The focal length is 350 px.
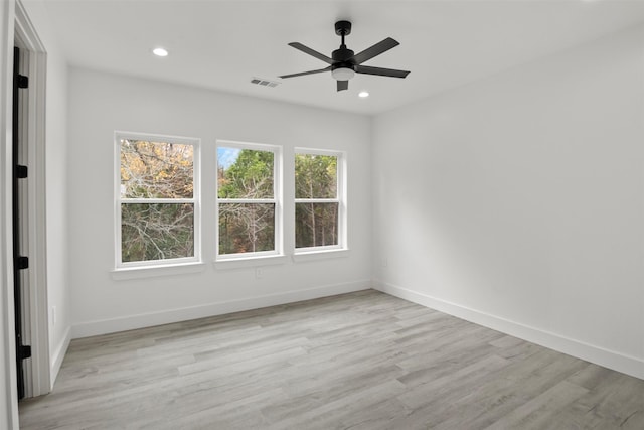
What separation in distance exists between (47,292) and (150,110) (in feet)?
7.02

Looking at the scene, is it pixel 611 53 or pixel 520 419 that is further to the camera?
pixel 611 53

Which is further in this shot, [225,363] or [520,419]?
[225,363]

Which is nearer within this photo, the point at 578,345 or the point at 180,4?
the point at 180,4

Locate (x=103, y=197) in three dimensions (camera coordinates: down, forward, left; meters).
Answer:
(-0.18, 3.55, 2.25)

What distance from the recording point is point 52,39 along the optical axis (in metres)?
2.67

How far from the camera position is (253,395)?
245cm

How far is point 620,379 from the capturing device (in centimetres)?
265

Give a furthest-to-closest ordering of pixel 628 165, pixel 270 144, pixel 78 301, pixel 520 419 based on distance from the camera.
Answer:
pixel 270 144 > pixel 78 301 > pixel 628 165 > pixel 520 419

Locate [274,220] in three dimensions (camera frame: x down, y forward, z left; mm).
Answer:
(68, 4703, 650)

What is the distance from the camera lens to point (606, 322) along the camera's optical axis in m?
2.87

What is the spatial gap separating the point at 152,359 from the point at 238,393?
1.02m

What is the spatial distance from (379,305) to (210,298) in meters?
2.12

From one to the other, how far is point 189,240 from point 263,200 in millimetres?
1042

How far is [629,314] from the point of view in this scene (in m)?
2.74

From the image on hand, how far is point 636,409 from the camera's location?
2.27 meters

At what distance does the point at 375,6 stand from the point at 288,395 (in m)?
2.78

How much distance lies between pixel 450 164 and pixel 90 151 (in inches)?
155

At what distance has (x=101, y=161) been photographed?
3.54m

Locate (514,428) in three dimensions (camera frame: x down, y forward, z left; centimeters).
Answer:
(129, 208, -116)

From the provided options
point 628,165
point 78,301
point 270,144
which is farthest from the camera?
point 270,144

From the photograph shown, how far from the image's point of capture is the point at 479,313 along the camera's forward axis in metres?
3.84

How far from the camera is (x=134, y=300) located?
3.71 metres
